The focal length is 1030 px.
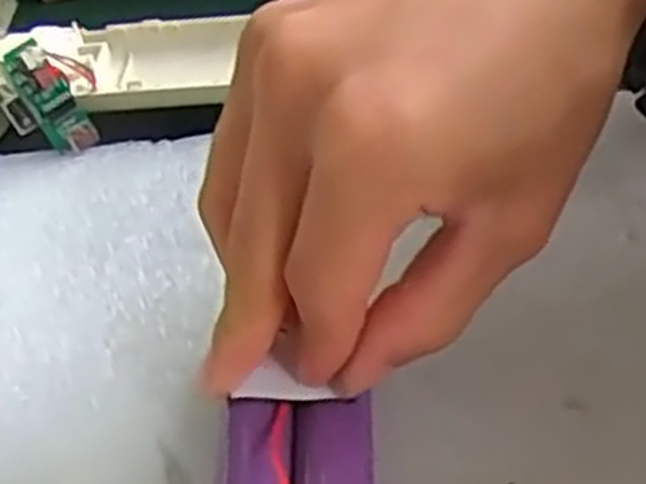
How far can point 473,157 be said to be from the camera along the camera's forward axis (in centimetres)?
19.6

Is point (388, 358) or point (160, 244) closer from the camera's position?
point (388, 358)

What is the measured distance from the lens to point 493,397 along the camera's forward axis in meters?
0.264

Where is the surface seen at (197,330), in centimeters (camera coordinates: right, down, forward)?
(-3.4, 2.3, 28.8)

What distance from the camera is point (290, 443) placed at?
0.242m

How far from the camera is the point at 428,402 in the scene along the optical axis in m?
0.266

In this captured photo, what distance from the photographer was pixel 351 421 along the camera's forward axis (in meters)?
0.246

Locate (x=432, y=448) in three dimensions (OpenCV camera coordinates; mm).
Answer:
(27, 50, 259)

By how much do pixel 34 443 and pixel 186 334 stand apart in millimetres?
47

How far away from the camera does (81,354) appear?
11.41 inches

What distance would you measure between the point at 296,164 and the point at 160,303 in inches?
4.18

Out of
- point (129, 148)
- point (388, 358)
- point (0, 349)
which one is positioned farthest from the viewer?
point (129, 148)

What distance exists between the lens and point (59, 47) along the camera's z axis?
378 mm

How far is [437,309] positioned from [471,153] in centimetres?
4.4

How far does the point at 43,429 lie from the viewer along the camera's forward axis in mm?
275

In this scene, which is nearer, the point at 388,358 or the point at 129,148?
the point at 388,358

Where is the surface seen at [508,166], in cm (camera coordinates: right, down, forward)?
(3.7, -1.5, 20.5)

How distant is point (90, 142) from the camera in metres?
0.349

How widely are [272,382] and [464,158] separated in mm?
81

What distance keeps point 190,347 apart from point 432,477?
0.075 metres

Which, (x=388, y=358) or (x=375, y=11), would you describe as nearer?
(x=375, y=11)

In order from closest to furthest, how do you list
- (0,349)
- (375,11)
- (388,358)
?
1. (375,11)
2. (388,358)
3. (0,349)

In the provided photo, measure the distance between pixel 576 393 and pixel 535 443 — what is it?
0.055 feet
